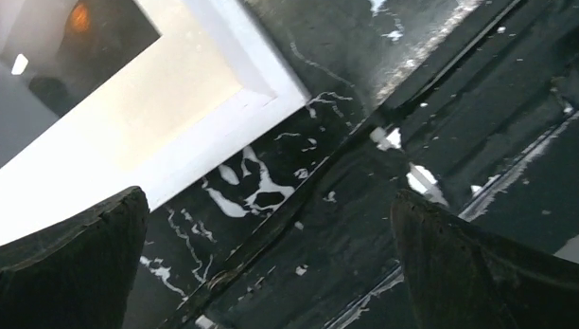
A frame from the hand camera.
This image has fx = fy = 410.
The distance from the camera to the point at (x=244, y=327) comes out to 0.269 m.
The point at (x=571, y=76) sits 0.217 m from the camera.
The point at (x=99, y=107) appears at a camera distance of 0.226 m.
